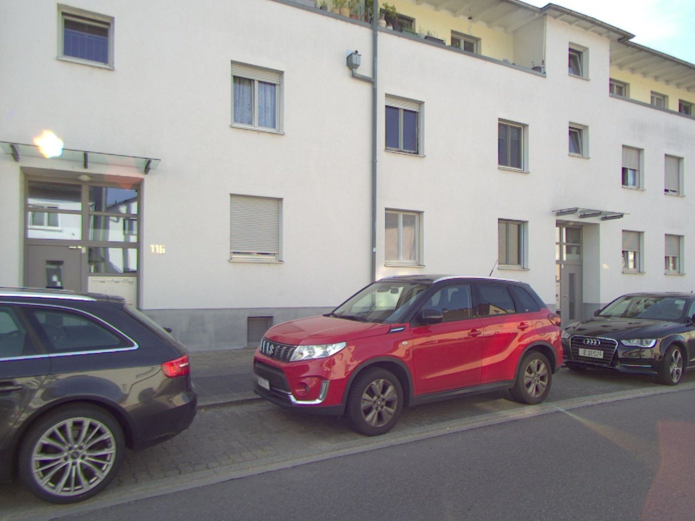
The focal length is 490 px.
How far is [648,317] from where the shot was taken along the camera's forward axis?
814 cm

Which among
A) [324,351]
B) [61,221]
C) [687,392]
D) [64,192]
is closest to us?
[324,351]

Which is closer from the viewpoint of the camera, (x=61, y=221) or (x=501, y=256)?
(x=61, y=221)

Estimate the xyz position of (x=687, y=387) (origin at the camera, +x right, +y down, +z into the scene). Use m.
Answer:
(4.97, 1.79, 7.27)

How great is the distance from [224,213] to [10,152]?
382 cm

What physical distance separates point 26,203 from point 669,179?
20.5 m

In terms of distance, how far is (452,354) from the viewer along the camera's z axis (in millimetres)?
5528

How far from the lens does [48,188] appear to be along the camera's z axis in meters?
11.6

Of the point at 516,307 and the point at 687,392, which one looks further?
the point at 687,392

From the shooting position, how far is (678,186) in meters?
18.5

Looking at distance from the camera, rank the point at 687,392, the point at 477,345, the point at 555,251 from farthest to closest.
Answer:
1. the point at 555,251
2. the point at 687,392
3. the point at 477,345

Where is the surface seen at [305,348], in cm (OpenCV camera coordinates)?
(-42, 85, 490)

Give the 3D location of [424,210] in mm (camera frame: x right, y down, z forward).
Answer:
(1989, -1229, 12856)

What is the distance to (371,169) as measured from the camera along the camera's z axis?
11974 millimetres

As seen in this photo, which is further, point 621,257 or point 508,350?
point 621,257

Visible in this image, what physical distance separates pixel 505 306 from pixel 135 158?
7.36m

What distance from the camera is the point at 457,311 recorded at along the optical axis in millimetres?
5880

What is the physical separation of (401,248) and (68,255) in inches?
295

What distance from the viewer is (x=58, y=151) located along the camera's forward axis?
8897mm

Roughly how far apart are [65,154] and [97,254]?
269 cm

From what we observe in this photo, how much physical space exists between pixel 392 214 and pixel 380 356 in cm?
775

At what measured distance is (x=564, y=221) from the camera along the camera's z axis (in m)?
16.3

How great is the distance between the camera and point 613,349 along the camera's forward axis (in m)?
7.86
